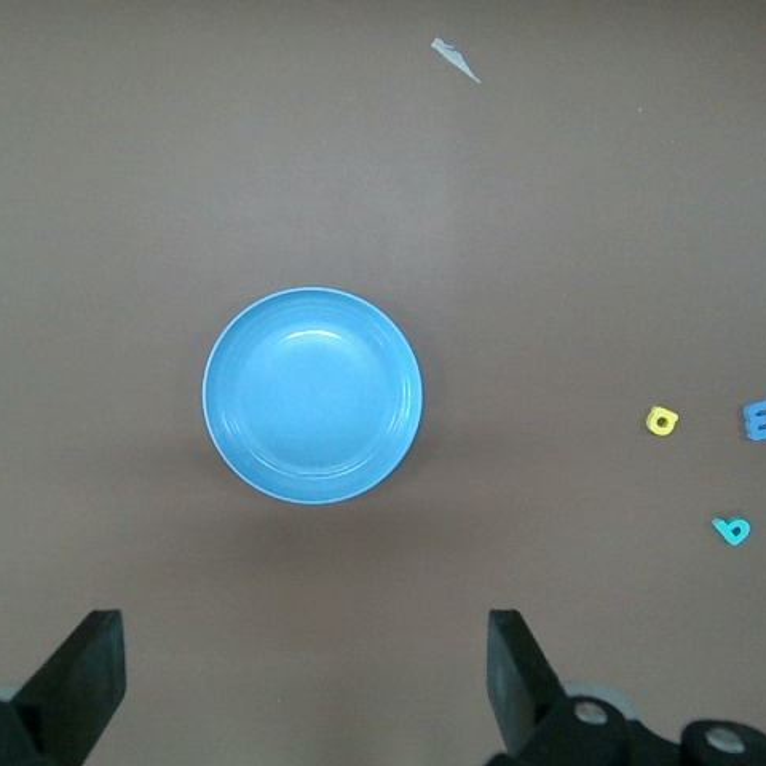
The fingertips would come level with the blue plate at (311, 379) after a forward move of 42 centimeters.
